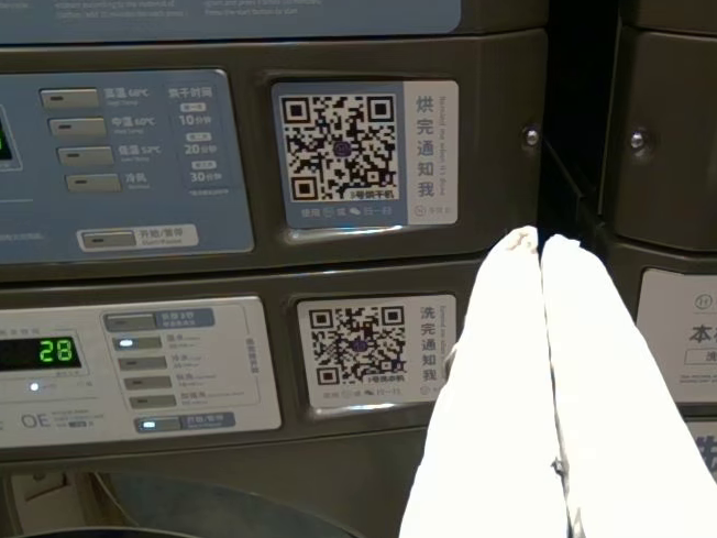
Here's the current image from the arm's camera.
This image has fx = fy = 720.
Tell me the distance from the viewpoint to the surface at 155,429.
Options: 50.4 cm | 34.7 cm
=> 50.4 cm
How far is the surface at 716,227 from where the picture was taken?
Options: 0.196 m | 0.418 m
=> 0.418 m
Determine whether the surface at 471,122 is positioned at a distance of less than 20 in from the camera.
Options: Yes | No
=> Yes
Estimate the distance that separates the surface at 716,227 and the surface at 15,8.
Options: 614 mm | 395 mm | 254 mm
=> 395 mm
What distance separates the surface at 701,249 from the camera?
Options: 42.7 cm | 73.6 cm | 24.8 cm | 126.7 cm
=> 42.7 cm
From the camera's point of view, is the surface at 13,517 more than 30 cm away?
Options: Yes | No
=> Yes
